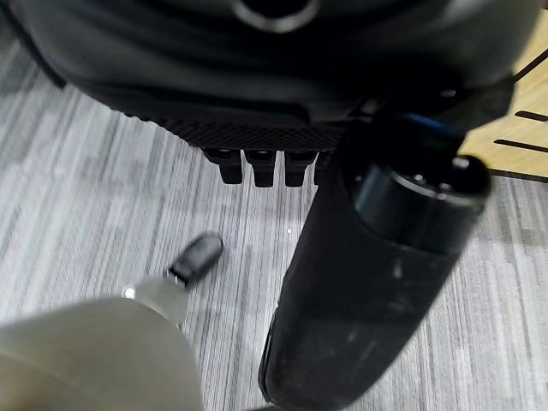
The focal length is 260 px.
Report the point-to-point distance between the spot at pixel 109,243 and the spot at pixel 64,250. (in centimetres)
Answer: 9.6 cm
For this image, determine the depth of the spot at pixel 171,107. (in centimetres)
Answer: 5.8 cm
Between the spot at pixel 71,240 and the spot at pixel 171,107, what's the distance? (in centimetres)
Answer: 73.2 cm
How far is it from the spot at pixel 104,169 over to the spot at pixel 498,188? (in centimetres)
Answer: 113.5 cm
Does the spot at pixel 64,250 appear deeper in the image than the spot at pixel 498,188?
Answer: No
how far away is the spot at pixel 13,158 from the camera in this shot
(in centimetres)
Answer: 64.8 cm
